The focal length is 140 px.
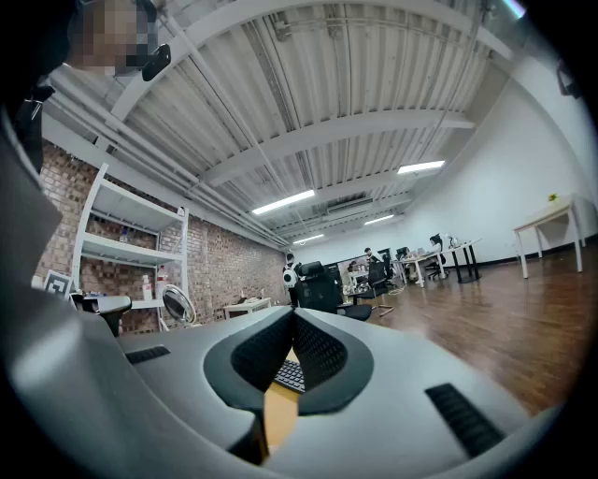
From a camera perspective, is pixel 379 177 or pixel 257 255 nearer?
pixel 379 177

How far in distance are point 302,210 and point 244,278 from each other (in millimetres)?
2330

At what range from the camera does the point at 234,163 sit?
1.745 metres

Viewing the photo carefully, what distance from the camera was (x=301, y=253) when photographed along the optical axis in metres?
4.906

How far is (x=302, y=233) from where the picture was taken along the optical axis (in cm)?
482.2

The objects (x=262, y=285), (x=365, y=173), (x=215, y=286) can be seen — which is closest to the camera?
(x=215, y=286)

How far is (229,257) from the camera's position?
2706 millimetres

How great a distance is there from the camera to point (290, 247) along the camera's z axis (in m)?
5.151

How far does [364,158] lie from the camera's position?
235.6cm

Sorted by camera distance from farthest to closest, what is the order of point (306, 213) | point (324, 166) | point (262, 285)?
point (306, 213), point (262, 285), point (324, 166)

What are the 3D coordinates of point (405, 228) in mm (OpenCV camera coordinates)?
(3856, -348, 4271)

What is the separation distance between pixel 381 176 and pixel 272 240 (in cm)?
374.6

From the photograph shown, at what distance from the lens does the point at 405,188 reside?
361.4 centimetres

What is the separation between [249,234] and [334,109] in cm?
323.7

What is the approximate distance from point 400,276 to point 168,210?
20.803ft

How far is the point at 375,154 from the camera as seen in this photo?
2275mm

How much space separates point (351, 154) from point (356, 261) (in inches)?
132.04

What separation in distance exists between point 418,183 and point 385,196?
1.098m

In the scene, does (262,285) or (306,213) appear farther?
(306,213)

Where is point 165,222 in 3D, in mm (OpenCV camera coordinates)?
(-1368, -172, 1167)

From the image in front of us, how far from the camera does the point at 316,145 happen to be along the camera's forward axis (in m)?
1.637

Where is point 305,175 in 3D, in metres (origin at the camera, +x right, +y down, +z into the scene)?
(0.163, -1.223, 2.604)
